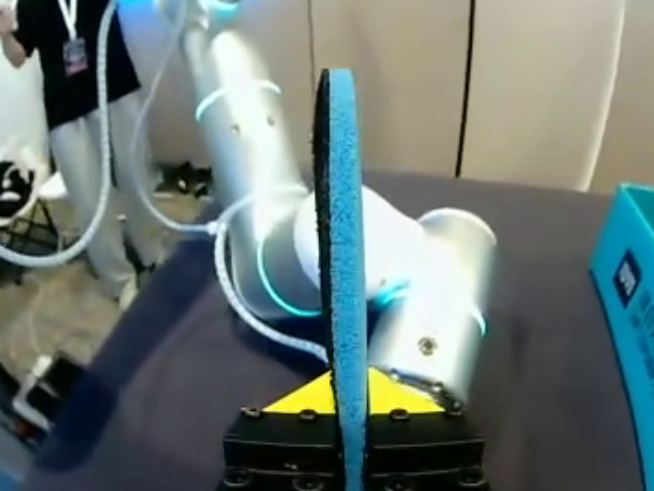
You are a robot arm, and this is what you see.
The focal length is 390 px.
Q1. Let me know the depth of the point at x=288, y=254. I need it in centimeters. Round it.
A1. 33

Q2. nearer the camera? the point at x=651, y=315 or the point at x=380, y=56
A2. point at x=651, y=315

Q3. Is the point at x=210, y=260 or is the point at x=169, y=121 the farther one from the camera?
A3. point at x=169, y=121

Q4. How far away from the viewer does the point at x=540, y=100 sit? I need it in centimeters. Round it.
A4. 129

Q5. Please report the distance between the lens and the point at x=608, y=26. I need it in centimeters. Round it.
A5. 108

